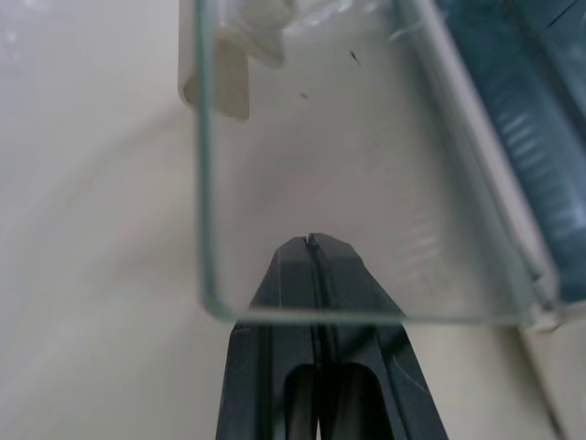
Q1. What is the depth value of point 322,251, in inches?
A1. Approximately 3 in.

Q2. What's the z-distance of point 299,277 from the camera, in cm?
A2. I'd say 7 cm.

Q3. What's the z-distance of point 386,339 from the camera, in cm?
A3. About 6 cm from the camera.

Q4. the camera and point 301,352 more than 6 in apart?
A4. No.

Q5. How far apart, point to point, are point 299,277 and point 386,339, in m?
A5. About 0.02 m apart.

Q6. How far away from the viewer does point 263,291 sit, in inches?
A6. Estimated at 3 in.

